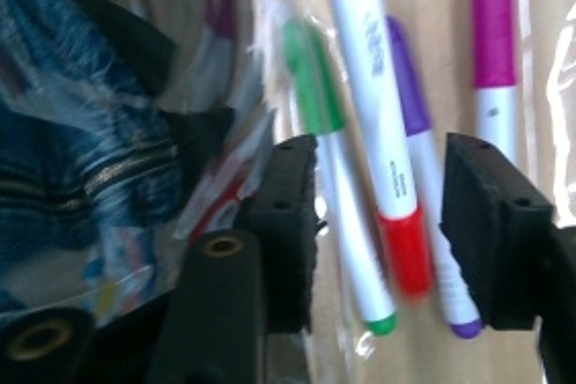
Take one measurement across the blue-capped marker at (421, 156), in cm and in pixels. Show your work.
Actual size ≈ 13.2 cm
Endpoints: (388, 21), (467, 338)
Size in the image = sqrt((467 - 388)^2 + (338 - 21)^2) = 327 px
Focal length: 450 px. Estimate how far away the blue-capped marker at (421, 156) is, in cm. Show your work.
Distance from the camera = focal length * actual size / size in the image = 450 * 13.2 / 327 = 18.2 cm
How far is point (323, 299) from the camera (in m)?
0.198
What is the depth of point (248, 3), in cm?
18.7
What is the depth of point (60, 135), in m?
0.217
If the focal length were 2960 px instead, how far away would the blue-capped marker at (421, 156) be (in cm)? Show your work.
Distance from the camera = focal length * actual size / size in the image = 2960 * 13.2 / 327 = 119.5 cm
